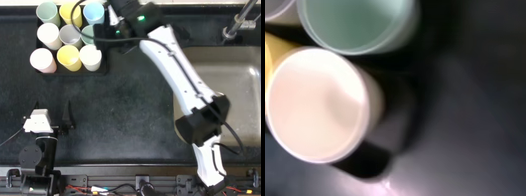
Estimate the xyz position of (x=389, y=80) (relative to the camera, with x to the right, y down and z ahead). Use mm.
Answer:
(-6, -16, 289)

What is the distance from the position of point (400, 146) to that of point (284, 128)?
0.360ft

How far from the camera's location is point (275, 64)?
22.1 cm

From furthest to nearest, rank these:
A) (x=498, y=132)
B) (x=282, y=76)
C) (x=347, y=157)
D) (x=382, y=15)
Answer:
(x=347, y=157) → (x=498, y=132) → (x=382, y=15) → (x=282, y=76)

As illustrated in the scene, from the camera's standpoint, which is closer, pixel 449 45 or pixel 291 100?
pixel 291 100

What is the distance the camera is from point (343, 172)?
30.3 centimetres

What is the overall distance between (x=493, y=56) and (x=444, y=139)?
0.257 feet

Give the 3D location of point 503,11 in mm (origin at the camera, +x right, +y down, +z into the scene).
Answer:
(83, -67, 263)

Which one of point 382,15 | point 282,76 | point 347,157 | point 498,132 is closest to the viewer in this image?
point 282,76

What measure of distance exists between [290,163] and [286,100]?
121 millimetres

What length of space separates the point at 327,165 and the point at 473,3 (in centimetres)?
19.4

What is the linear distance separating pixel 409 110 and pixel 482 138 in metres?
0.06

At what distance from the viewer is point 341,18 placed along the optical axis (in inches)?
8.87

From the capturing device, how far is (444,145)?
27.9cm

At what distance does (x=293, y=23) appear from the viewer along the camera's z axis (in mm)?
244

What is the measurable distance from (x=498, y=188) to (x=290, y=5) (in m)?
0.21

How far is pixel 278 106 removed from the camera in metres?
0.22

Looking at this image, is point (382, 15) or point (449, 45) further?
point (449, 45)

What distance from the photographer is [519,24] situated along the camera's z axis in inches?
10.29

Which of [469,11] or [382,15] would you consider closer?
[382,15]

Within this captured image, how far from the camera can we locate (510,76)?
0.27 metres

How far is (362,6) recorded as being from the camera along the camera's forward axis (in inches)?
9.34

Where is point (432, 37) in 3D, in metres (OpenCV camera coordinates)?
(0.030, -0.051, 0.277)
